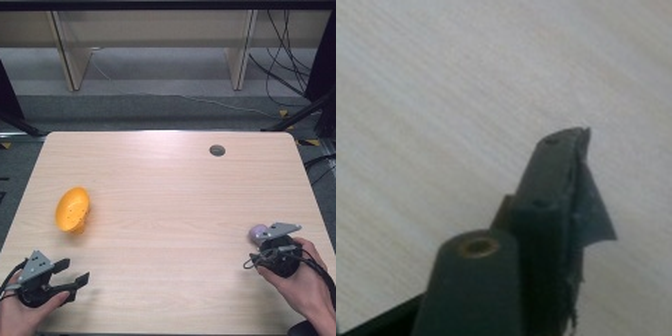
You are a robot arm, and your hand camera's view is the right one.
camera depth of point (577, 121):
6.3 inches
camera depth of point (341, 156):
6.4 inches
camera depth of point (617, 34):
6.5 inches
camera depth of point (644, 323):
5.8 inches
